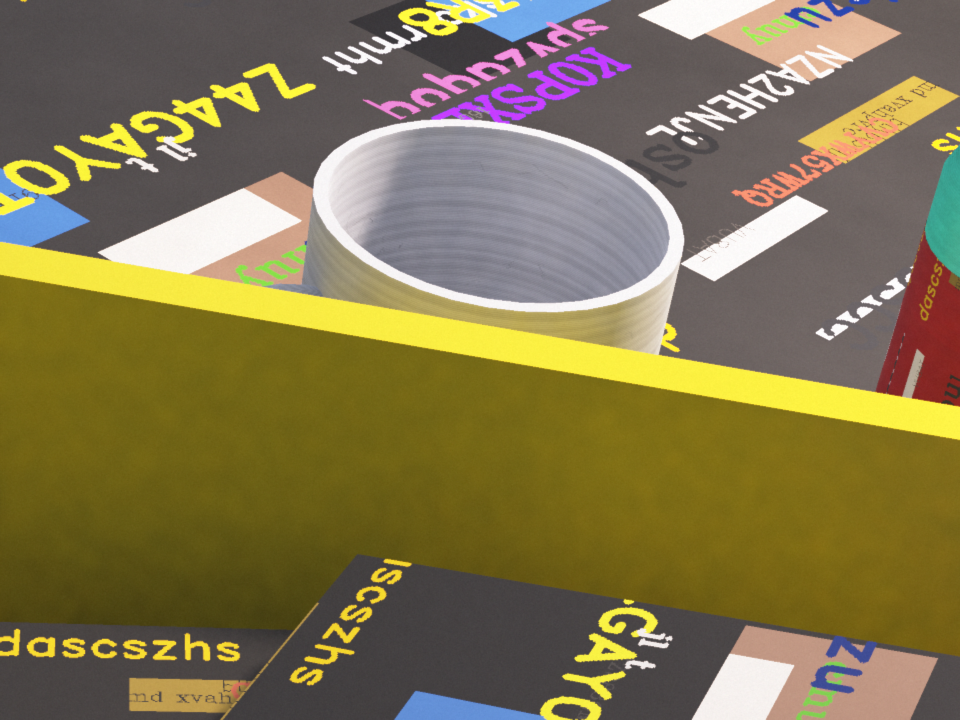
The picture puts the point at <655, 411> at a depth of 39.6 centimetres.
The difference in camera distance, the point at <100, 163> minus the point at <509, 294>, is 14.6 centimetres.
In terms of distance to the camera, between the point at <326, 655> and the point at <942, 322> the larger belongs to the point at <942, 322>.
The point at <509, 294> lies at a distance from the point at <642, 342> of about 6.9 centimetres.
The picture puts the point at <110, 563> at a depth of 42.5 centimetres.
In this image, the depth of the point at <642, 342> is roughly 46.2 centimetres.
